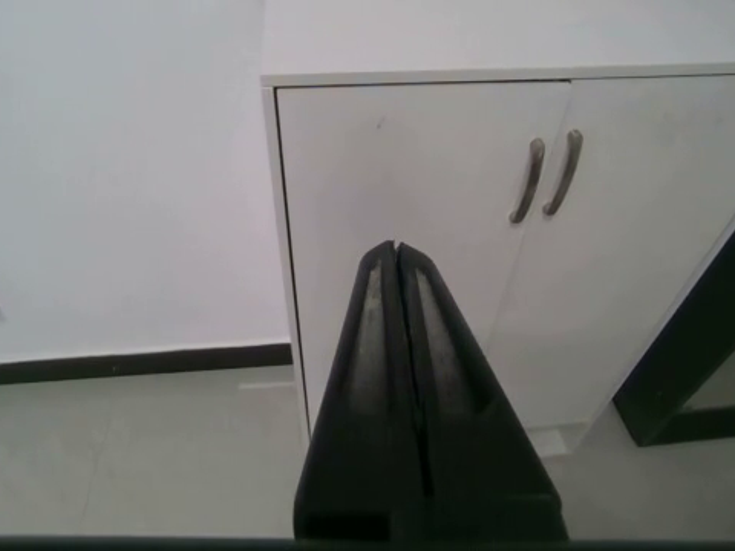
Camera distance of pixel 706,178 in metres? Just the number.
0.519

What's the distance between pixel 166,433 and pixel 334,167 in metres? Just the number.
0.773

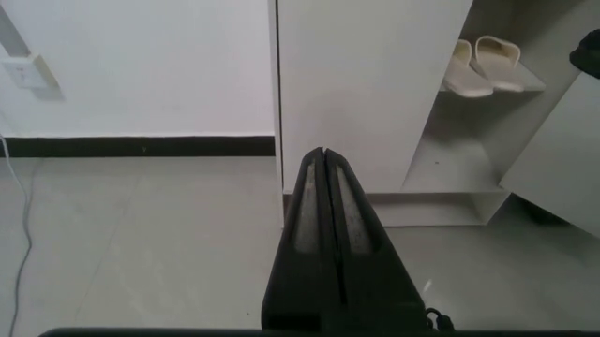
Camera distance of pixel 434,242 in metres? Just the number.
0.737

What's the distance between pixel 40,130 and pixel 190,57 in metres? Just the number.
0.492

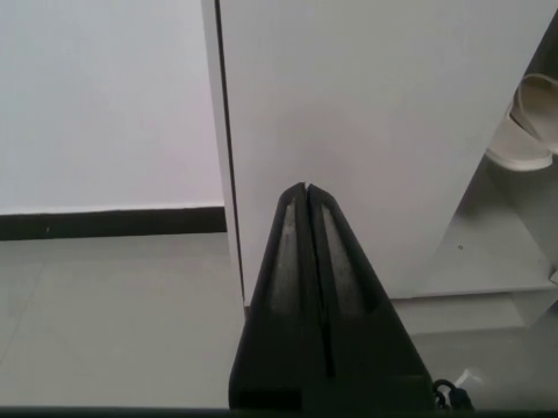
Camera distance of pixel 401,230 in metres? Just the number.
0.436

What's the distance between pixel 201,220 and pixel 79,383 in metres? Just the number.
0.351

